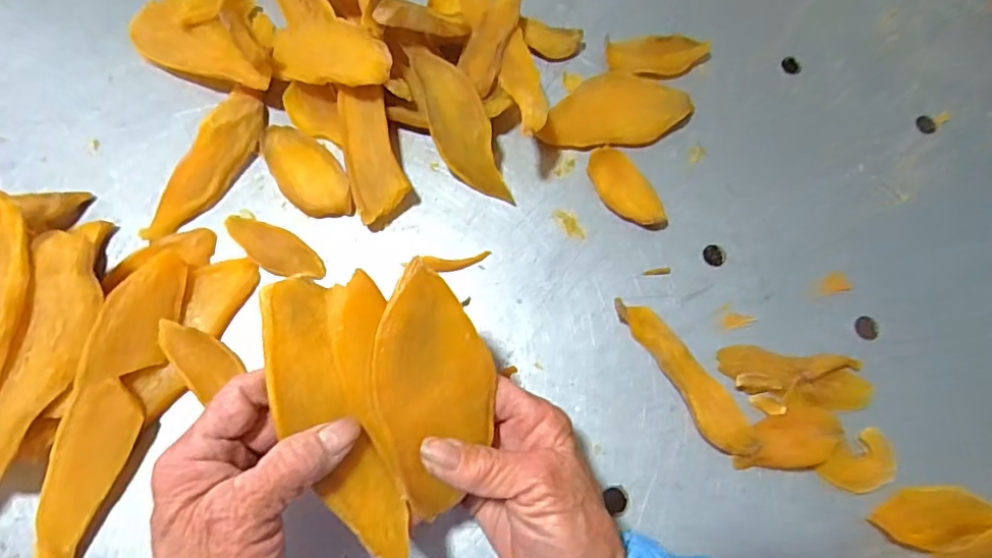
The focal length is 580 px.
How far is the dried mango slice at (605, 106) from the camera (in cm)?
40.8
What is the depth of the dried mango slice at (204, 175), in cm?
38.2
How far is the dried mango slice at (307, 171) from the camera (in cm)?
38.6
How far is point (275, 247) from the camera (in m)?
0.367
